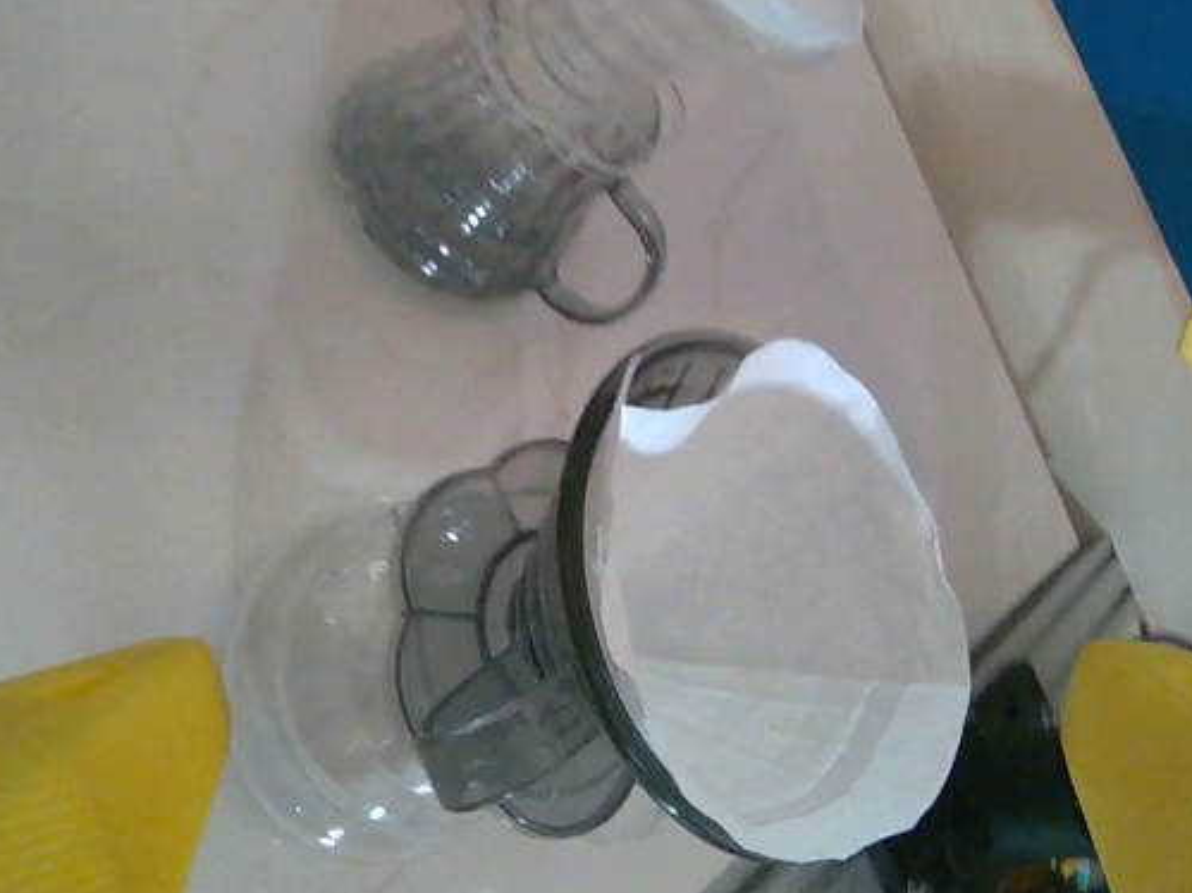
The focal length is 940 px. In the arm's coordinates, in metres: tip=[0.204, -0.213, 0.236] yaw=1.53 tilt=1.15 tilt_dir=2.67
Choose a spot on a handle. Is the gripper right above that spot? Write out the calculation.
Handle: pixel (634, 206)
Spot straight below the gripper: (58, 810)
Error right in the picture ≈ 0.117 m
Error up in the picture ≈ 0.200 m
Picture right, in the arm's axes = (cos(yaw), sin(yaw)) = (cos(1.53), sin(1.53)) = (0.041, 0.999)
Picture up, in the arm's axes = (-sin(yaw), cos(yaw)) = (-0.999, 0.041)
Move = error right * picture right + error up * picture up = 0.117 * (0.041, 0.999) + 0.200 * (-0.999, 0.041) = (-0.195, 0.125) m
New position = tip + move = (0.204, -0.213) + (-0.195, 0.125) = (0.009, -0.088) m
Length of the move = sqrt((-0.195)^2 + 0.125^2) = 0.232 m
Lined up (within 0.02 m)? 0.232 >= 0.02, so no
